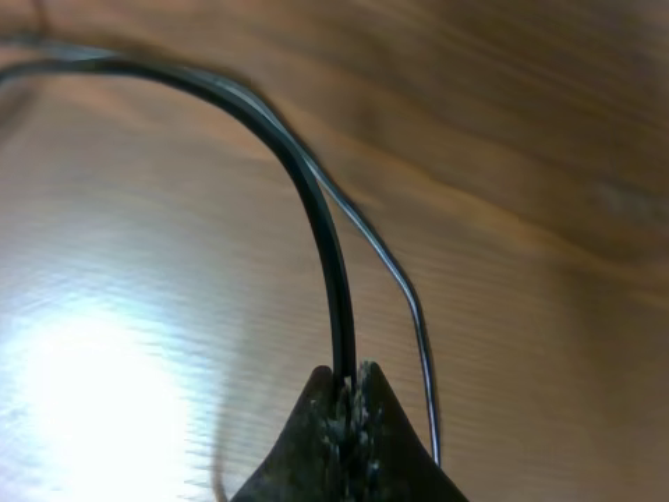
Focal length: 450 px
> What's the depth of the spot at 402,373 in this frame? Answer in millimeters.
223 millimeters
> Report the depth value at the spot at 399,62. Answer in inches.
7.8 inches
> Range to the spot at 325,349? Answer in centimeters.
21.4 centimeters
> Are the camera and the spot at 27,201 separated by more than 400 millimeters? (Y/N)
N
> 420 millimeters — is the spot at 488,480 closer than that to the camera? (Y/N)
Y
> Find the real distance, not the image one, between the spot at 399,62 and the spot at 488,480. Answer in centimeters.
21.8 centimeters
